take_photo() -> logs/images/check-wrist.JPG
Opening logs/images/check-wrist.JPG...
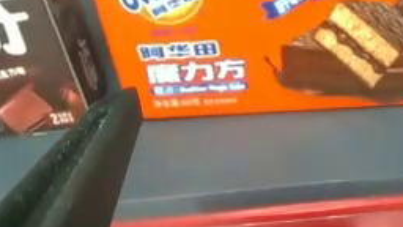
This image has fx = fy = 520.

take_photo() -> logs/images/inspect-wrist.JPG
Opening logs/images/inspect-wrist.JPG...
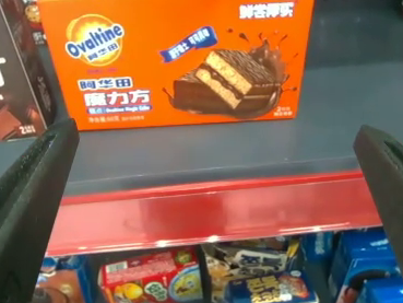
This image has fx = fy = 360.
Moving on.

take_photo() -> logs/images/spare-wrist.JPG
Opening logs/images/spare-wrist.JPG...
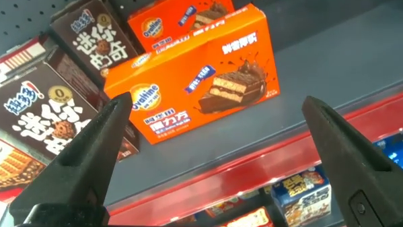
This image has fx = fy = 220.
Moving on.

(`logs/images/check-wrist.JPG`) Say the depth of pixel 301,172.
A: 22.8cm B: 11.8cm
A
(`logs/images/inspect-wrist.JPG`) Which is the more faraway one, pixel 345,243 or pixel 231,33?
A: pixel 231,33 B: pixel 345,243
B
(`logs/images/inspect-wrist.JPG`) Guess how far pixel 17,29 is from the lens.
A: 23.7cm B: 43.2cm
A
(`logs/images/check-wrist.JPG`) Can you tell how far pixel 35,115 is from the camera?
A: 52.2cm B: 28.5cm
B
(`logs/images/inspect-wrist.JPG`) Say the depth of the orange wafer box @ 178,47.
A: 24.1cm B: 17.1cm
A
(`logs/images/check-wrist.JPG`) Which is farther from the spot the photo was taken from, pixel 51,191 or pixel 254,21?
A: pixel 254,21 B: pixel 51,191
A
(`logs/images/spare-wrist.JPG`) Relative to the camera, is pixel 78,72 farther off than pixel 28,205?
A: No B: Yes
B
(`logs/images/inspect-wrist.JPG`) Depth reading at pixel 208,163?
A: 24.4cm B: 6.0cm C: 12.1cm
A
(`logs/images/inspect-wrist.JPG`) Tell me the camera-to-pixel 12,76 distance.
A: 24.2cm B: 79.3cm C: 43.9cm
A
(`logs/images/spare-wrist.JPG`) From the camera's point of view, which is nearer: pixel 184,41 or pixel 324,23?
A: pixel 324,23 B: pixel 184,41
B
